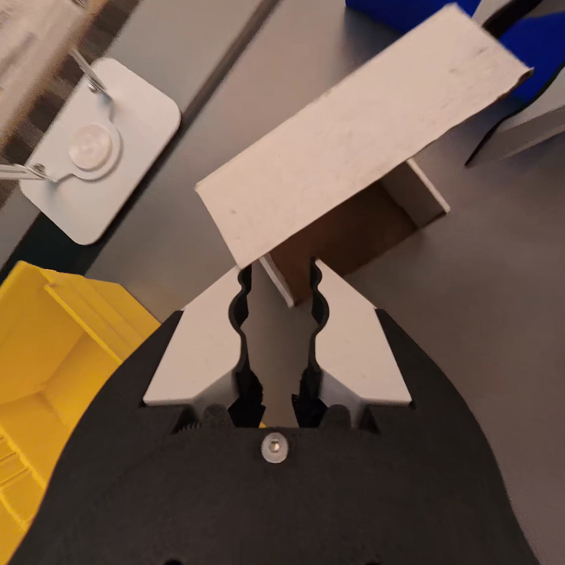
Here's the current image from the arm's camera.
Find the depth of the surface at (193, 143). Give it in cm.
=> roughly 29.9cm
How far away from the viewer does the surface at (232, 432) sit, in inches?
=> roughly 2.1in
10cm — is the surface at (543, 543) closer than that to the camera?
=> no
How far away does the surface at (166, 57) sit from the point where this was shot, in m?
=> roughly 0.313m
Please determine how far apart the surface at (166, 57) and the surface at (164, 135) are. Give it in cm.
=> roughly 11.0cm
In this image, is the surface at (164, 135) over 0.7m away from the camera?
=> no
